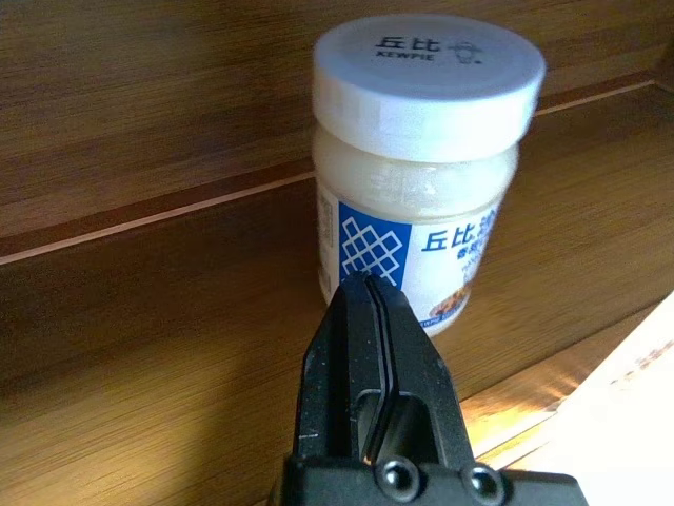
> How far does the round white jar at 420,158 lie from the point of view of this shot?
about 4.0 inches
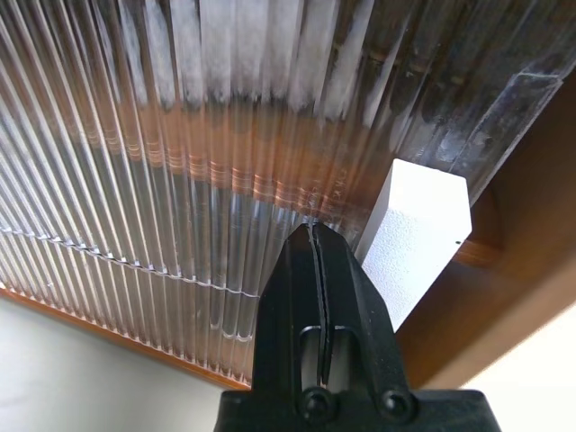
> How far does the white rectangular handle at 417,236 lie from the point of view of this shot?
about 3.0 inches
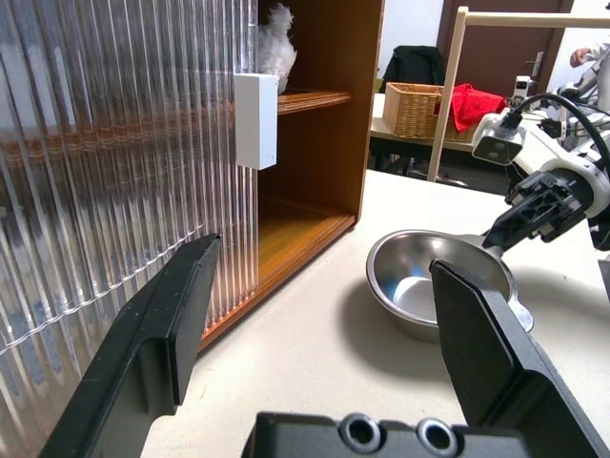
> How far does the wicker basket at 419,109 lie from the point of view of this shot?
about 42.2 inches
